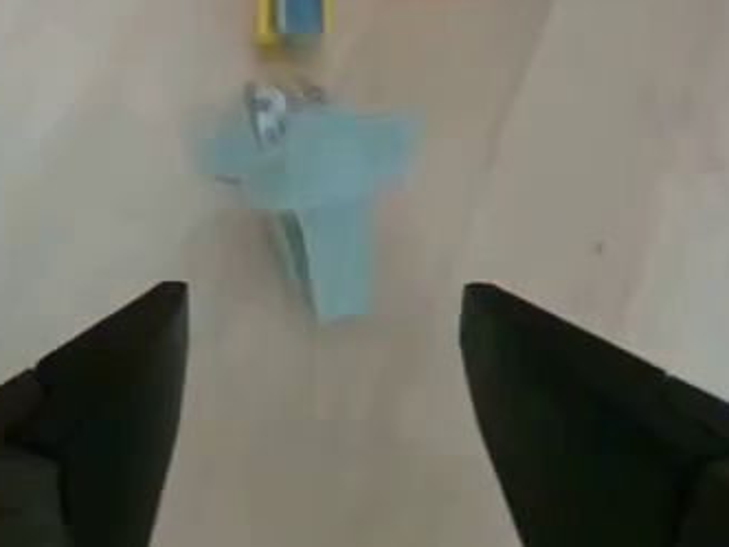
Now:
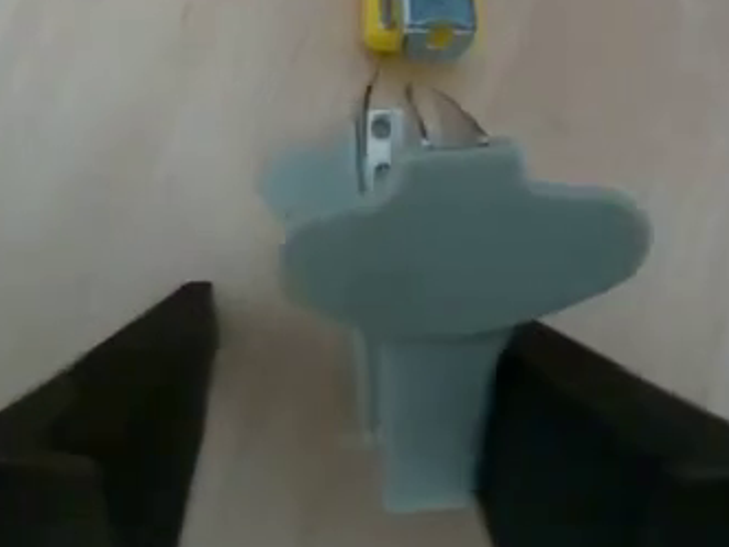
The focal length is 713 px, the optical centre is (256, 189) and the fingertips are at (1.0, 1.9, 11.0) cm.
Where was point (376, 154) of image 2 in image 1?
[264, 122]
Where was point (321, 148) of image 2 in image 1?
[224, 109]
